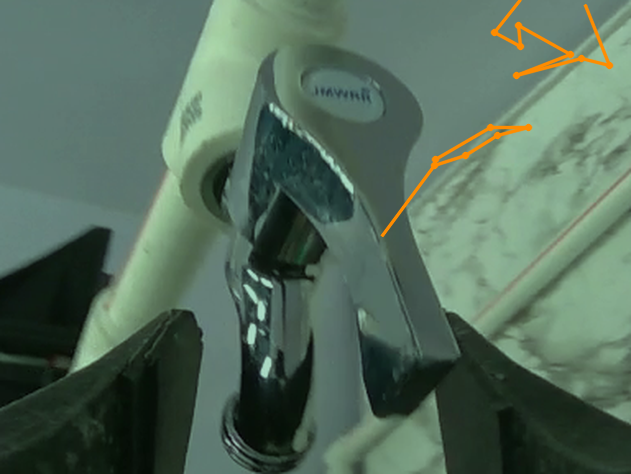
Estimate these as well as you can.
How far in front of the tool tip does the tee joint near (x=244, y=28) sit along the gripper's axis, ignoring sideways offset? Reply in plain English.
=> 5.1cm ahead.
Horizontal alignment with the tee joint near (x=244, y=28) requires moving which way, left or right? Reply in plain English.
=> It's left for the tee joint near (x=244, y=28).
